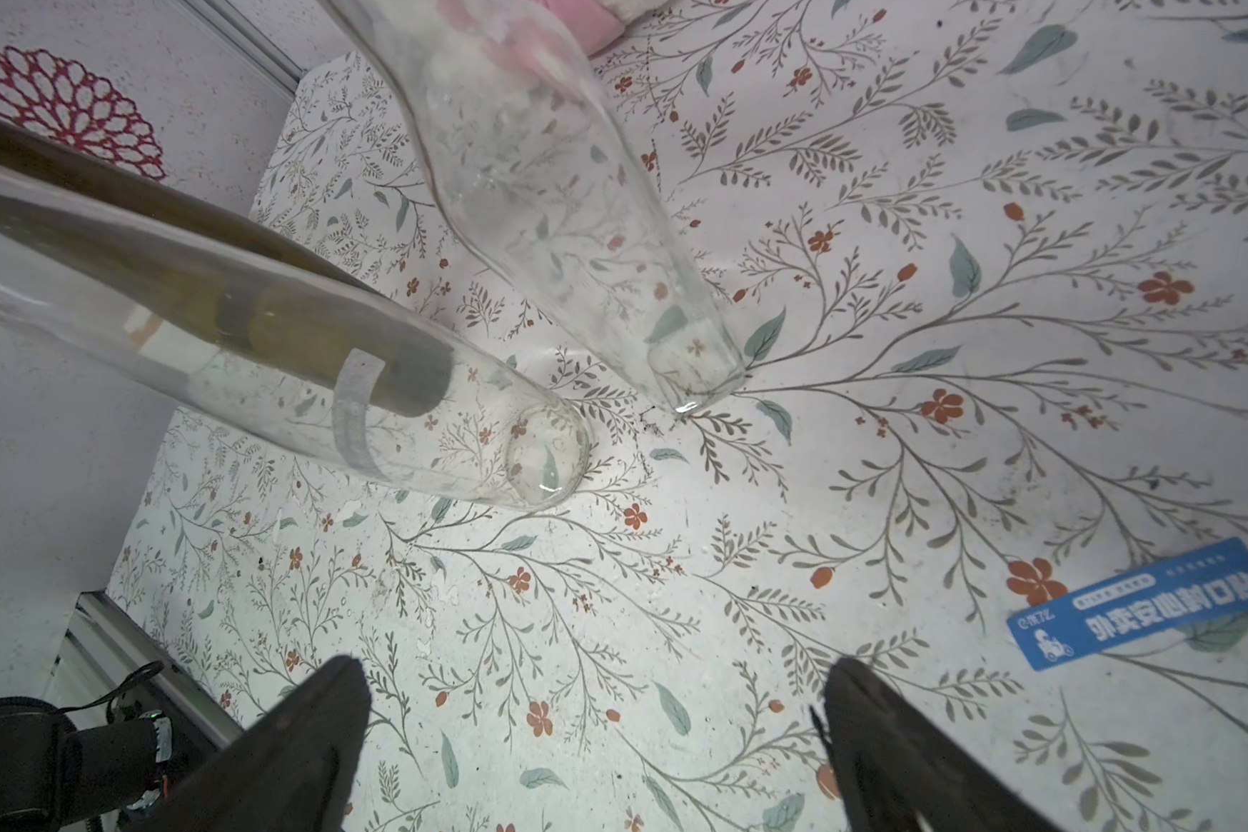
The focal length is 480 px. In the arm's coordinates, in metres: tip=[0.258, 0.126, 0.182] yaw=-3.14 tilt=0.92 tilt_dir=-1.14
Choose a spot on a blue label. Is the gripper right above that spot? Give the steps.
Blue label: pixel (1074, 636)
Spot straight below the gripper: (764, 636)
Gap right in the image ≈ 0.118 m
Gap up in the image ≈ 0.004 m
Image right, in the arm's axes = (cos(yaw), sin(yaw)) = (cos(-3.14), sin(-3.14)) = (-1.000, -0.002)
Image up, in the arm's axes = (-sin(yaw), cos(yaw)) = (0.002, -1.000)
Move = gap right × image right + gap up × image up = 0.118 × (-1.000, -0.002) + 0.004 × (0.002, -1.000) = (-0.118, -0.004) m
New position = tip + move = (0.258, 0.126) + (-0.118, -0.004) = (0.140, 0.122) m
Length of the move = √((-0.118)² + (-0.004)²) = 0.118 m
Lined up (within 0.02 m)? 0.118 ≥ 0.02, so no
